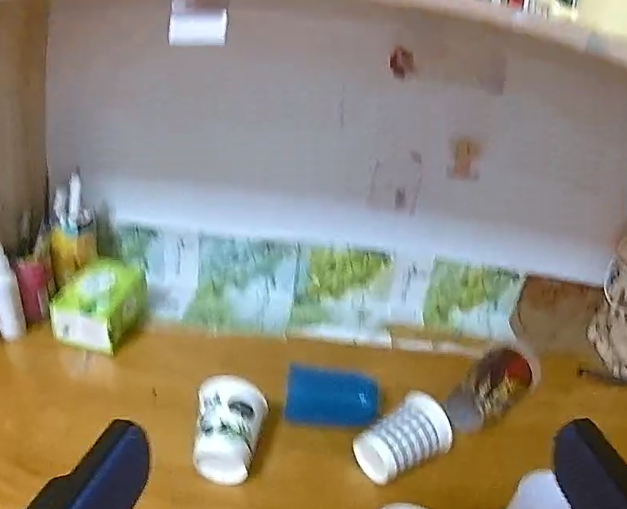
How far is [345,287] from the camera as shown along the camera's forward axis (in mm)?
761

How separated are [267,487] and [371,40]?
55.6cm

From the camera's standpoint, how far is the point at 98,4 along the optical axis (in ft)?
1.94

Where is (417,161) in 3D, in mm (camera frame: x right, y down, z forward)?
(147, -133, 674)

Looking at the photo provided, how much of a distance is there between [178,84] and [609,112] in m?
0.64

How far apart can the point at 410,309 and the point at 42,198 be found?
621mm

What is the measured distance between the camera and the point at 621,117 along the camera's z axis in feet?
2.03

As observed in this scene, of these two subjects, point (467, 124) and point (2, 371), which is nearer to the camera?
point (2, 371)

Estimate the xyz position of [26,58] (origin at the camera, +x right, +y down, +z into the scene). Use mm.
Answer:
(-410, -283, 567)

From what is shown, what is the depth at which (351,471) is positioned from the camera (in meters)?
0.47

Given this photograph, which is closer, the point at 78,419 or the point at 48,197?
the point at 78,419

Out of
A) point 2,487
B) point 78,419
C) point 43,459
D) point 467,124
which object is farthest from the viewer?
point 467,124

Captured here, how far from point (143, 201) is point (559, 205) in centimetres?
64.0

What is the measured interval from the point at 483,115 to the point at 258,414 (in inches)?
19.44

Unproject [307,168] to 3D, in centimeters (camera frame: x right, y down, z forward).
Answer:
(-0.9, -12.2, 68.7)

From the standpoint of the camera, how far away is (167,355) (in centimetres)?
60.4

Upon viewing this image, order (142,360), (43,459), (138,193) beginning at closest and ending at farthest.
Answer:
(43,459) < (142,360) < (138,193)

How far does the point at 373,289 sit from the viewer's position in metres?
0.76

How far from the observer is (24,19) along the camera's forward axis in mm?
533

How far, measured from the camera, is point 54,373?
1.764 feet

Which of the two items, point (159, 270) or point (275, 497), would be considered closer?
point (275, 497)

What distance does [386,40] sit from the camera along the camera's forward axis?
608 mm

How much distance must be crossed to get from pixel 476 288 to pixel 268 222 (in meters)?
0.34
